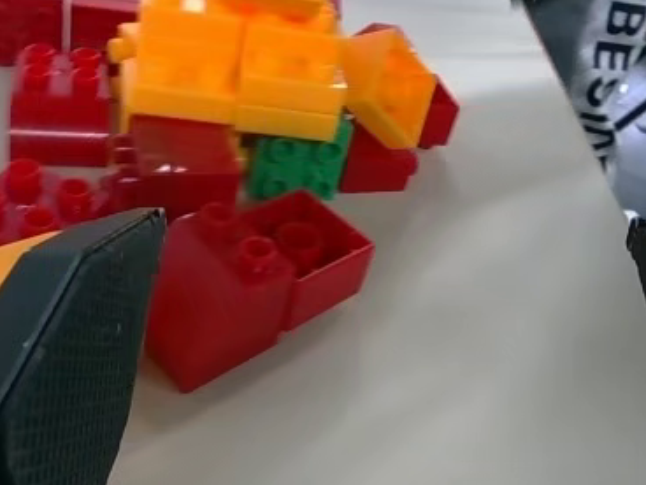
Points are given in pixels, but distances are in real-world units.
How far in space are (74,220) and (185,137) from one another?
0.142ft

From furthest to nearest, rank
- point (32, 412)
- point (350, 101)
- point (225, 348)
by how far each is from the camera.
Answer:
point (350, 101) → point (225, 348) → point (32, 412)

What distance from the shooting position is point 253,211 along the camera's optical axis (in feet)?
0.622

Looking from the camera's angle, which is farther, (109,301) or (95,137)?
(95,137)

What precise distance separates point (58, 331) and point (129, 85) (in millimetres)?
151

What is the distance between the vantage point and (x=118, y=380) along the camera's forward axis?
85mm

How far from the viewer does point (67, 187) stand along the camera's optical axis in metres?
0.176

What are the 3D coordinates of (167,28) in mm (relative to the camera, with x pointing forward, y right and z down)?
(201, -46, -63)

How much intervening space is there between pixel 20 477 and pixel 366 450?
118 millimetres

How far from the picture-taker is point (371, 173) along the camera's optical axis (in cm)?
25.0

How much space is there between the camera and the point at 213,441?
163 mm

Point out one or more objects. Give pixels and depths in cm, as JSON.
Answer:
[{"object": "green block", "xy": [297, 164], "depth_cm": 22.4}]

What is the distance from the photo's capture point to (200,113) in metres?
0.207

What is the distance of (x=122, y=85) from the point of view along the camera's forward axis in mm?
226

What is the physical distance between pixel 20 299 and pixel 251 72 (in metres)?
0.143

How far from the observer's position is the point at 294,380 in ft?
0.603

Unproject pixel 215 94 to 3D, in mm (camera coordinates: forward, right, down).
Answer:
(205, -32, -44)

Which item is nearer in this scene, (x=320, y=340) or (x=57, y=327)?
(x=57, y=327)
